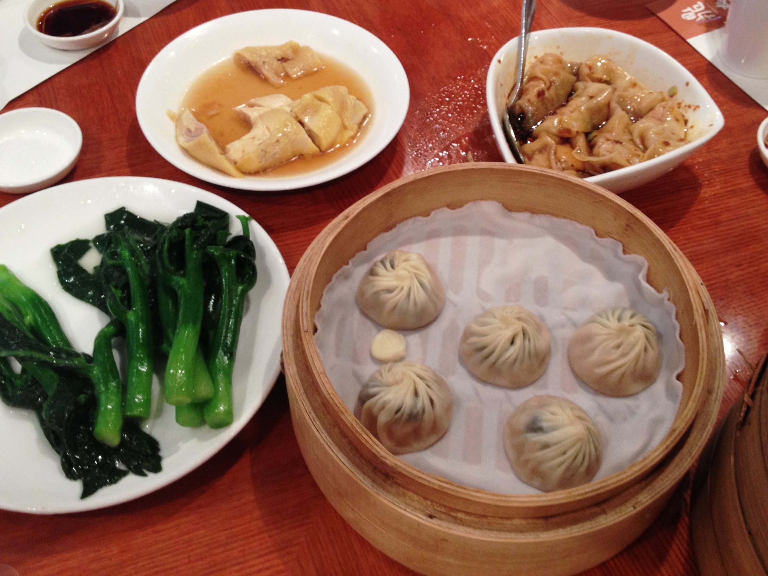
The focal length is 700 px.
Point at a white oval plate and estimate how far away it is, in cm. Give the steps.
Location: (272, 32)
Edges: (135, 94), (406, 80)
Size in the image = √((406 − 135)² + (94 − 80)²) = 271 px
Physical size ≈ 18.5 cm
Distance = focal length × physical size / size in the image = 700 × 18.5 / 271 = 47.8 cm
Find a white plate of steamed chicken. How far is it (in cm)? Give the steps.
Location: (272, 100)
Edges: (135, 108), (406, 92)
Size in the image = √((406 − 135)² + (108 − 92)²) = 271 px
Physical size ≈ 18.1 cm
Distance = focal length × physical size / size in the image = 700 × 18.1 / 271 = 46.8 cm
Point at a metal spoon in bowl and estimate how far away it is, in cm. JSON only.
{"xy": [519, 74], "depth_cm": 44.8}
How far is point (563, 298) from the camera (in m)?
0.35
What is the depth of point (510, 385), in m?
0.32
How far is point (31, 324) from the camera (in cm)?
35.5
